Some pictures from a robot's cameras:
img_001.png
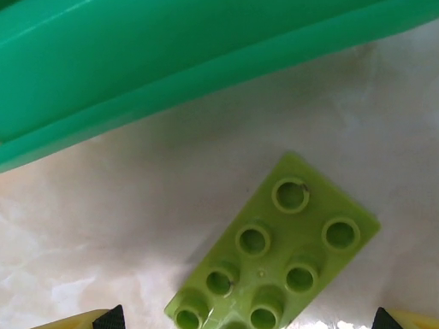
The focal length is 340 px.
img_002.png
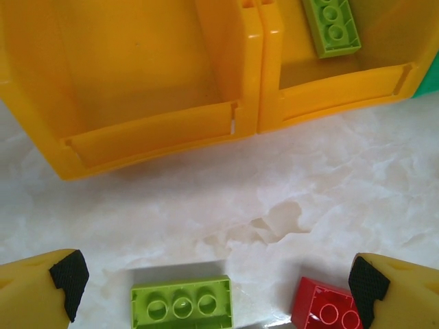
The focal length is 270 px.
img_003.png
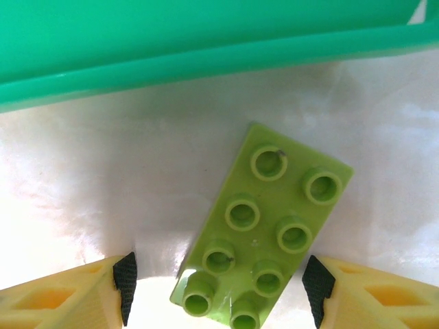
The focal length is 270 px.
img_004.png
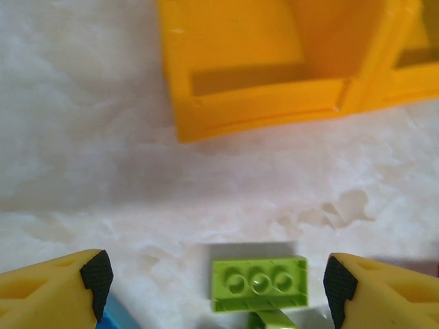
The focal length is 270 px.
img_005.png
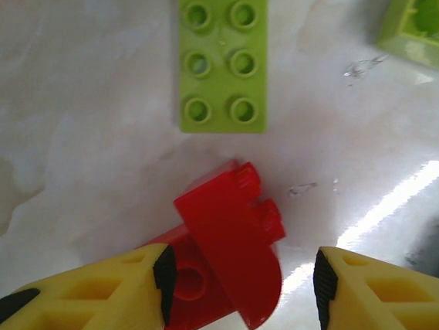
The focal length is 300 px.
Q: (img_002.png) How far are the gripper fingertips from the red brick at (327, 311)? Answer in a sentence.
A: The distance from the fingertips to the red brick at (327, 311) is 0.127 meters.
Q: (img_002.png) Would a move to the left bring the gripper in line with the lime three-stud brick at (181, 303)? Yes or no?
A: yes
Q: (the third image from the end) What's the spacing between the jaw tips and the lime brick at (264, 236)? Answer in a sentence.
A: From the end effector fingertips to the lime brick at (264, 236) it is 0.020 meters.
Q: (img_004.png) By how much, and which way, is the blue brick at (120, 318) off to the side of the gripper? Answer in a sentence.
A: The left-right offset of the blue brick at (120, 318) with respect to the end effector is 0.057 meters left.
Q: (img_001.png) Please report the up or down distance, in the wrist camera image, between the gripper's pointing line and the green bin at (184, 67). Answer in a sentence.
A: To bring the jaws onto the green bin at (184, 67) vertically in the wrist view, the gripper should travel 0.067 meters up.
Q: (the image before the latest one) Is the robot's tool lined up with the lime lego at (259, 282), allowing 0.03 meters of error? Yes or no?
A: no
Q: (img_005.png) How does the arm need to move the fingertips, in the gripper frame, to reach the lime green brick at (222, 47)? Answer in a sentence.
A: For the jaws to reach the lime green brick at (222, 47), they need to travel 0.008 meters left, 0.057 meters up and 0.043 meters forward.
